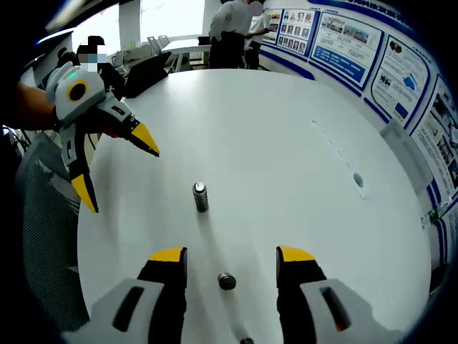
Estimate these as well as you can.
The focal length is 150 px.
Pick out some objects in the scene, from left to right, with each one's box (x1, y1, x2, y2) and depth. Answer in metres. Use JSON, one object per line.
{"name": "white table", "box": [78, 70, 431, 343], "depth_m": 0.258}
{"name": "black laptop", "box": [125, 52, 171, 98], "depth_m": 0.396}
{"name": "metal bolt", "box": [193, 182, 209, 213], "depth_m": 0.157}

